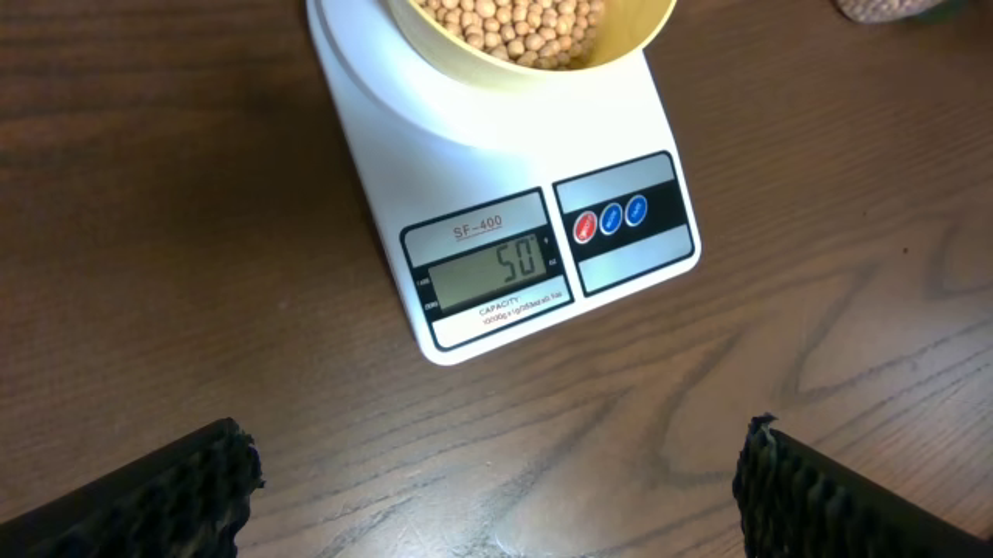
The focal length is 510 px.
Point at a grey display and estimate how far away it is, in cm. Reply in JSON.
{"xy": [501, 265], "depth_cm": 22.2}
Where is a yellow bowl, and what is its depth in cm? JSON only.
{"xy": [622, 25], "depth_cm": 20.6}
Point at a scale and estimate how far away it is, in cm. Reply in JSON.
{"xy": [525, 185], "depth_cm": 22.5}
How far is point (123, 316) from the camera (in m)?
0.195
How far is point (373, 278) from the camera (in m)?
0.224
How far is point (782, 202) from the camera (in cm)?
29.5
